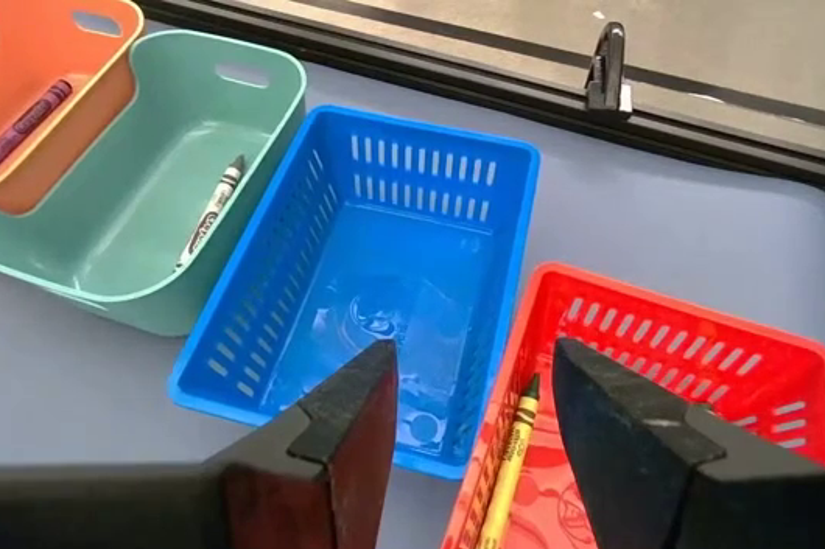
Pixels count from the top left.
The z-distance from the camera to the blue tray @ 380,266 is 26.5 cm.
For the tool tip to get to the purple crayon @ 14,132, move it 25.5 cm to the left, 3.2 cm up and 20.7 cm forward.
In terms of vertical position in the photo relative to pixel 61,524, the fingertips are further up.
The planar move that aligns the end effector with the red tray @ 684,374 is 9.7 cm to the right and 5.9 cm down.
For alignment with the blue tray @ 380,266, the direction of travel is left.
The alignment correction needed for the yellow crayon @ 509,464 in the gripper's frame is 2.1 cm to the right and 8.8 cm down.
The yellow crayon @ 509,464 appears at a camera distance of 20.7 cm.
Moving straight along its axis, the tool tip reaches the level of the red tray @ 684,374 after 9.2 cm.
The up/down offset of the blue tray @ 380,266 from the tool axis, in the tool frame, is 3.2 cm down.
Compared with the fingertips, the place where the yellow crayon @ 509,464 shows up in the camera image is lower.
